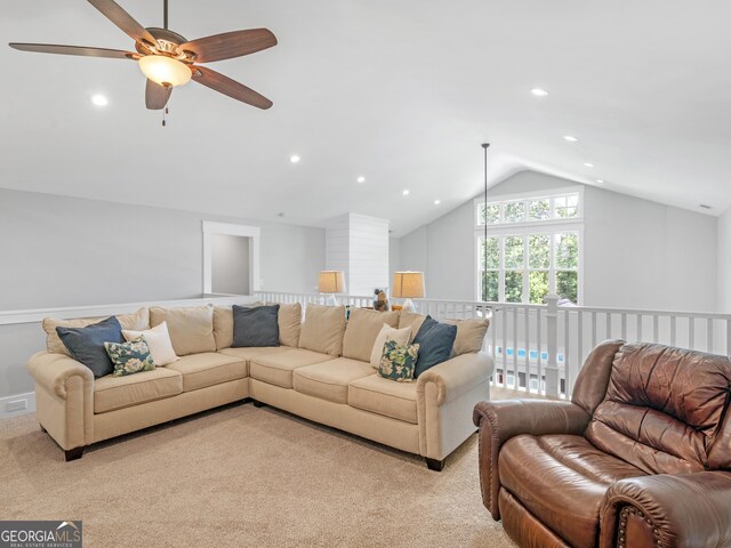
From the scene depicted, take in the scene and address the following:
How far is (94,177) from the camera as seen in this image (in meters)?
4.44

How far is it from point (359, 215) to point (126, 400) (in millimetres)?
5156

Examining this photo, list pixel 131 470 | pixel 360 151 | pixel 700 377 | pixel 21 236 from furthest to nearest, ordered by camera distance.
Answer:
pixel 360 151 > pixel 21 236 > pixel 131 470 > pixel 700 377

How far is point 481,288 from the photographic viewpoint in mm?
9117

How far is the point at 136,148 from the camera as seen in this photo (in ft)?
13.8

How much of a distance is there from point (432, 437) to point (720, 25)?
2.67 m

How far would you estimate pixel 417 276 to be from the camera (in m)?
4.34

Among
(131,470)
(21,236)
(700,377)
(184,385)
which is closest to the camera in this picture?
(700,377)

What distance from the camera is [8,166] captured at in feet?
12.7

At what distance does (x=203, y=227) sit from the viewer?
5902mm

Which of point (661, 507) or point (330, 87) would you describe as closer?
point (661, 507)

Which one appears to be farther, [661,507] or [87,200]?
[87,200]

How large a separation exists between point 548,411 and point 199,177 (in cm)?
467

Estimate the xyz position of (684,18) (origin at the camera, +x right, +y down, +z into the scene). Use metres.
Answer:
(1.48, -1.18, 1.84)

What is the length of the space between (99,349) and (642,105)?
458cm

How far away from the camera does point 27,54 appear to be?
288 centimetres

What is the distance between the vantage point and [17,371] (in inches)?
155

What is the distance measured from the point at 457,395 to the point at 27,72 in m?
4.01

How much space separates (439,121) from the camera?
16.5ft

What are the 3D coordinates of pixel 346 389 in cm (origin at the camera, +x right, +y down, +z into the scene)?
(-15, 92, 315)

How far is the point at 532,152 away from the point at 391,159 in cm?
205

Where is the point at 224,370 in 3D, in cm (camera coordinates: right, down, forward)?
(-135, 92, 379)

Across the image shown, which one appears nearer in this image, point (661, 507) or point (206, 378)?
point (661, 507)
